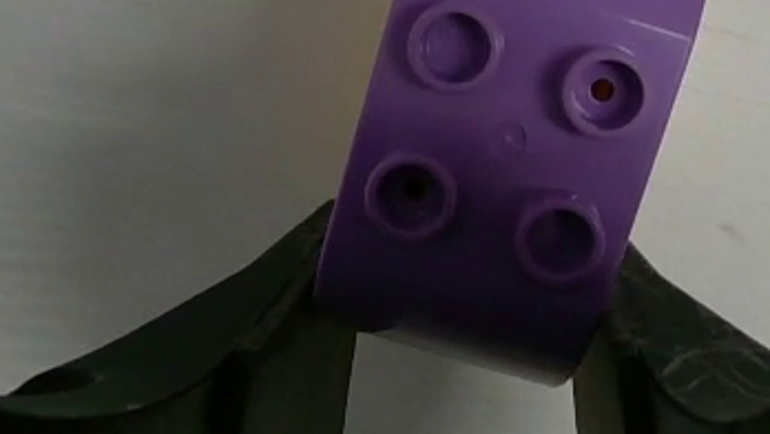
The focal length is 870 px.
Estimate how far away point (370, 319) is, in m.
0.093
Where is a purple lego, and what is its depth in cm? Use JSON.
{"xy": [547, 5], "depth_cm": 9.1}
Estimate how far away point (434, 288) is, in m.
0.096
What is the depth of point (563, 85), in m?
0.090
